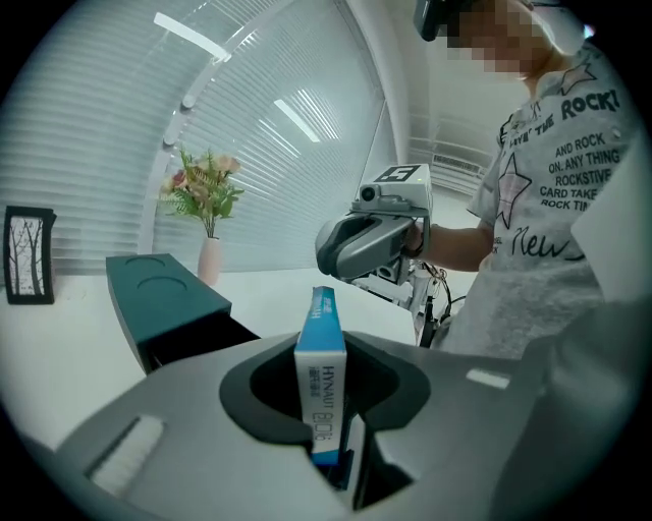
Roughly how far is the spot at (x=466, y=249) from the spot at (x=340, y=133) in the actual scene? In centimetres, please. Format: JSON
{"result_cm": 86.8}
Ranking the spot at (x=237, y=305) and the spot at (x=466, y=249) by distance from the camera, which comes out farther? Format: JSON
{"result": "spot at (x=237, y=305)"}
Estimate the distance between the camera and the spot at (x=430, y=258). In centimetres, please. Format: JSON
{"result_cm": 23.9}
Is distance camera to the spot at (x=340, y=133) smaller than 49 cm? Format: JSON
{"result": false}
Which lies at the greater depth: the spot at (x=347, y=164) or the spot at (x=254, y=215)? Format: JSON
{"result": "spot at (x=347, y=164)"}
how far between the spot at (x=305, y=355) and the spot at (x=347, y=164)
In centimetres, please. Format: JSON
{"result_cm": 106.4}
What's the z-distance of the spot at (x=305, y=355) from the camera? In centimetres, please. Format: JSON
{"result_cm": 7.3}
